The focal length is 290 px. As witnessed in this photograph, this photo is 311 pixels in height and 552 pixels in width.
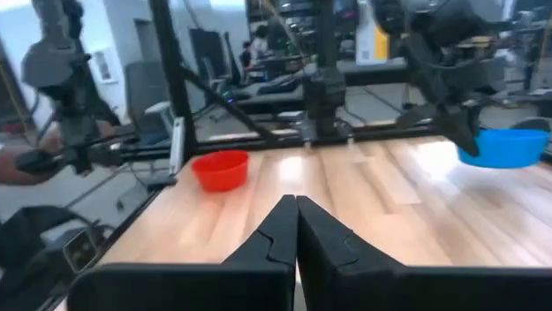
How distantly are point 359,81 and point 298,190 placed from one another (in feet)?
2.248

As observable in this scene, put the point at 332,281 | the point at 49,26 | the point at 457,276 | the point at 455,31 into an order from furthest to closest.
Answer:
the point at 49,26 > the point at 455,31 > the point at 332,281 > the point at 457,276

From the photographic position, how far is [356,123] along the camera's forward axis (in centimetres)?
80.8

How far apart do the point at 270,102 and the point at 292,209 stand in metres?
1.069

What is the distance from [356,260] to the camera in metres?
0.060

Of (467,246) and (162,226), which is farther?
(162,226)

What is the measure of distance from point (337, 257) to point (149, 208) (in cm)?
53.5

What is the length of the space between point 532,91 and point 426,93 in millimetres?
4211

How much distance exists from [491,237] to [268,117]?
2.911 feet

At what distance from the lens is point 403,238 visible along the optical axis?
37.2 cm

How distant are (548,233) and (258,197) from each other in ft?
1.323

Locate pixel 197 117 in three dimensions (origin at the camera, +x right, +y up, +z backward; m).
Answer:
(-0.210, 0.103, -0.766)

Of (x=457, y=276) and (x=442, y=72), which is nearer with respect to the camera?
(x=457, y=276)

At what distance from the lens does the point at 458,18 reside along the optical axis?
1.253 ft

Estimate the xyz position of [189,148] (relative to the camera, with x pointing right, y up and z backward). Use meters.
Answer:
(-0.231, 0.018, -0.764)

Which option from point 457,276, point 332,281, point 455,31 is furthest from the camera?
point 455,31

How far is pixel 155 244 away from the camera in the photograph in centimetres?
42.0

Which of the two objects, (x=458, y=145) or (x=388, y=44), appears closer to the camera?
(x=458, y=145)

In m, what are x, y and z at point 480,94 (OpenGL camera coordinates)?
(0.301, 0.089, -0.423)

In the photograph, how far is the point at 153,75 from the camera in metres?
2.177

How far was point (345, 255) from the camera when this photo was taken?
63mm

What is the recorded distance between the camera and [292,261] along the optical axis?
0.061 meters

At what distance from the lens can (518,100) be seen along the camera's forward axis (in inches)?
132.18
